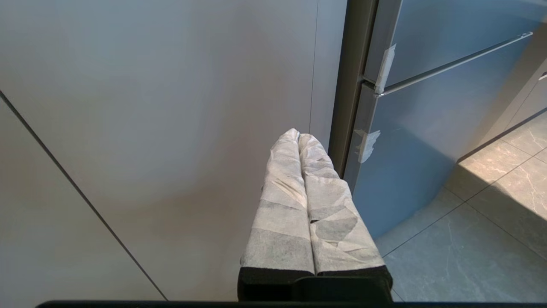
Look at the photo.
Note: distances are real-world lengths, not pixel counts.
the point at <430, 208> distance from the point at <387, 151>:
30.2 inches.
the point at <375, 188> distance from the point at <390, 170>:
2.9 inches.
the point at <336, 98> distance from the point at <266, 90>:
9.7 inches.
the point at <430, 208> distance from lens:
51.8 inches.
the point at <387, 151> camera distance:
29.3 inches.
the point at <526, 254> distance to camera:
45.3 inches.
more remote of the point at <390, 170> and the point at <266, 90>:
The point at <390, 170>.
